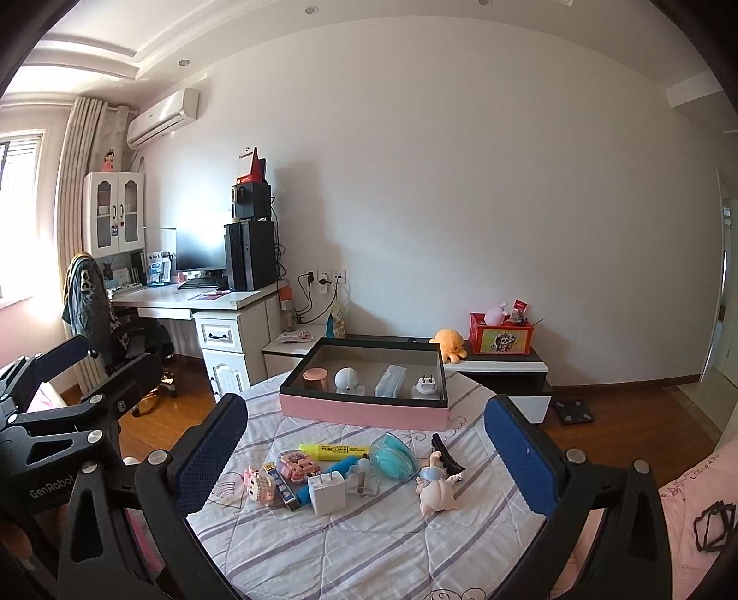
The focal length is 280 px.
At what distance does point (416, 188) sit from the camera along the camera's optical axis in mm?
1434

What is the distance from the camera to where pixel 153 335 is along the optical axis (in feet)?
4.966

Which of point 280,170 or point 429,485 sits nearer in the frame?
point 429,485

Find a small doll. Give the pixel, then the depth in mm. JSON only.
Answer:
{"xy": [436, 489], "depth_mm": 274}

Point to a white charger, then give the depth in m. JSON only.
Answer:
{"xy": [329, 494], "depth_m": 0.271}

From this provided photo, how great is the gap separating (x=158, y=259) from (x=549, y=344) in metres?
2.927

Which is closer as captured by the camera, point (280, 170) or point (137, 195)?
point (280, 170)

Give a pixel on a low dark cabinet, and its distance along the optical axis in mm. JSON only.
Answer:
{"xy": [503, 365], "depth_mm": 1251}

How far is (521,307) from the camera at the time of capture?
1440mm

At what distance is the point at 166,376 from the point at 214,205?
1.378 meters

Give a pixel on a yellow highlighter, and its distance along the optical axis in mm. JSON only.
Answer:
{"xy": [335, 449], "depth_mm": 374}

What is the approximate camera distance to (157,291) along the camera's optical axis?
163.2cm

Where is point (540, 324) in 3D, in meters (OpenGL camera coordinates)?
(1.071, -0.050, -1.484)

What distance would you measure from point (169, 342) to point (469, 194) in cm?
213.7

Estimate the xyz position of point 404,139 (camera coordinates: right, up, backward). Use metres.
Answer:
(0.227, 0.995, -1.368)

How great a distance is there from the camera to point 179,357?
7.022 ft

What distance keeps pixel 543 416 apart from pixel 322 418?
52.72 inches

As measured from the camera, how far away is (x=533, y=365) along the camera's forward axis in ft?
4.024

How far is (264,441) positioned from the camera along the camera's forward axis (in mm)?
395

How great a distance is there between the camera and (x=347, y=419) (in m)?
0.446
